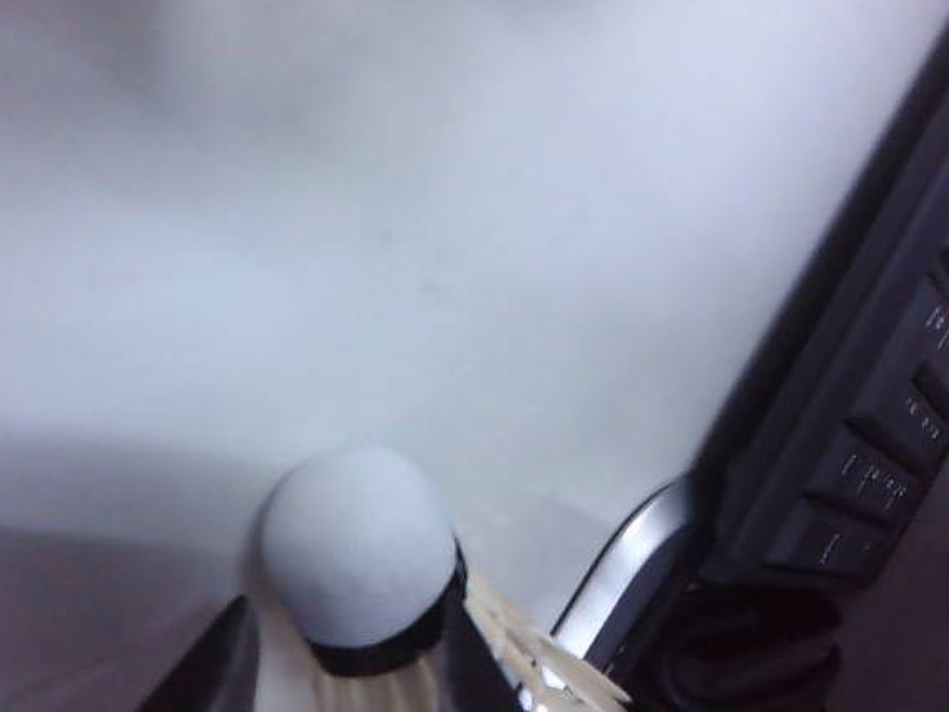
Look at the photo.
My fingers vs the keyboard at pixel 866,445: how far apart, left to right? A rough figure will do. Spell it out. One hundred twelve millimetres right
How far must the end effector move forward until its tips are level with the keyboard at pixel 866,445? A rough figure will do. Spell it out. Seventy-seven millimetres
